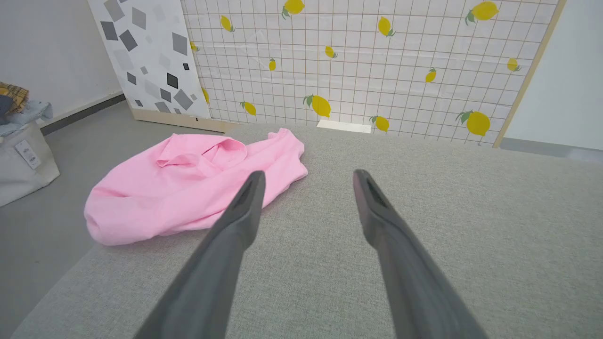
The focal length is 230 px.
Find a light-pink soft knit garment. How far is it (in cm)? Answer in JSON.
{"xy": [141, 205], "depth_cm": 24.1}
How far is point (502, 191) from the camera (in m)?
0.294
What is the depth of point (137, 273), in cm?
22.9
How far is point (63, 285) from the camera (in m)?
0.230
